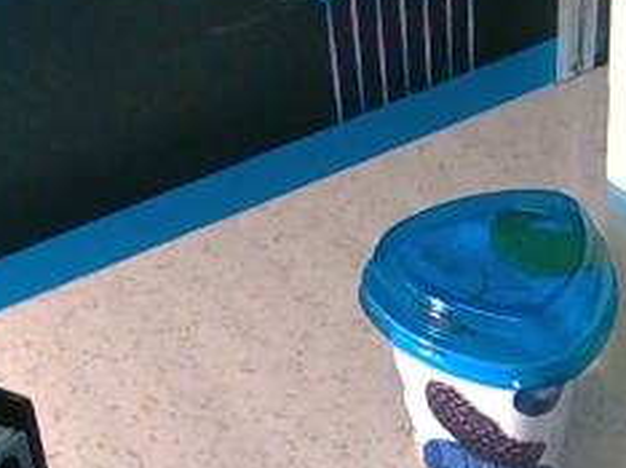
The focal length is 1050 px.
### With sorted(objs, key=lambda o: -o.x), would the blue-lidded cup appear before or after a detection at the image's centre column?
before

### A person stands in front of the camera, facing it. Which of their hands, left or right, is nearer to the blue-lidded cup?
left

